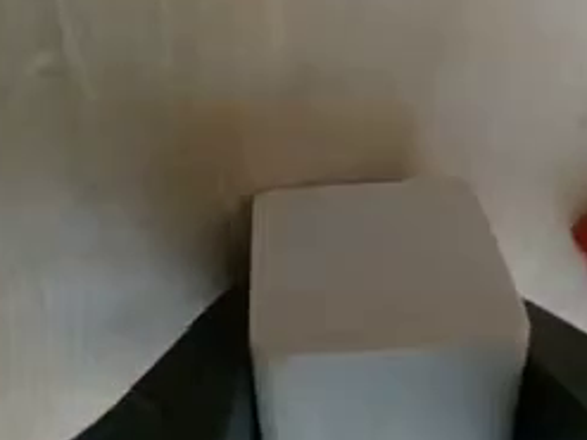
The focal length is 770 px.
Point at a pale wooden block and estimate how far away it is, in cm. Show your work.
Position in the image: (390, 331)
Endpoints: (260, 396), (514, 396)
Apparent size = 514 - 260 = 254 px
Actual size ≈ 2.7 cm
Distance from the camera = focal length * actual size / apparent size = 770 * 2.7 / 254 = 8.2 cm
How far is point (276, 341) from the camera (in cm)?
7.8
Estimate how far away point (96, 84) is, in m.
0.09
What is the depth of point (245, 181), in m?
0.10
